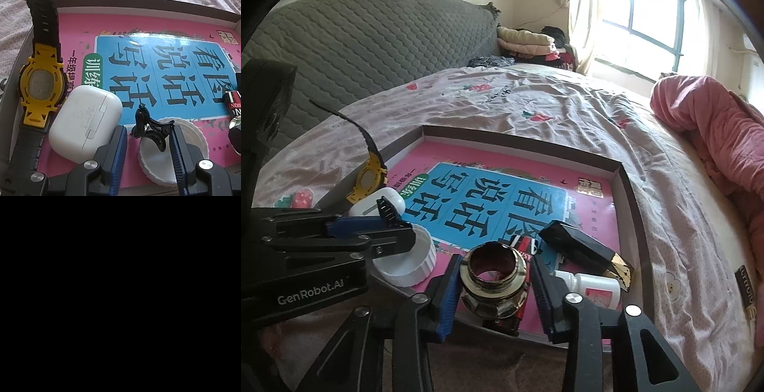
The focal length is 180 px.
Question: Determine whether the white earbud case near (86, 123) or the spot at pixel (201, 35) is closer to the camera. Answer in a sentence.
Answer: The white earbud case near (86, 123) and the spot at pixel (201, 35) differ in depth, and the closer of them is the white earbud case near (86, 123).

Question: What depth would a depth sensor at the camera report for the spot at pixel (218, 12)? Answer in a sentence.
Answer: Looking through the camera, the spot at pixel (218, 12) is about 0.234m away.

Question: Camera distance of the white ribbed jar lid near (153, 161)? Answer in a sentence.
Answer: The white ribbed jar lid near (153, 161) is at a depth of 0.118m.

Question: Say the depth of the yellow-cased digital watch near (42, 84). Use a full sentence.
Answer: The camera's distance to the yellow-cased digital watch near (42, 84) comes out to 0.132m.

Question: Give me the depth of the spot at pixel (163, 76). Answer in a sentence.
Answer: From the look of it, the spot at pixel (163, 76) is 0.176m from the camera.

Question: How far from the camera would you say the spot at pixel (77, 152) is? Use a full sentence.
Answer: The camera's distance to the spot at pixel (77, 152) comes out to 0.112m.

Question: Does the camera see the small black hair clip near (151, 128) at a greater distance than the spot at pixel (132, 15)? True or false?
Answer: False

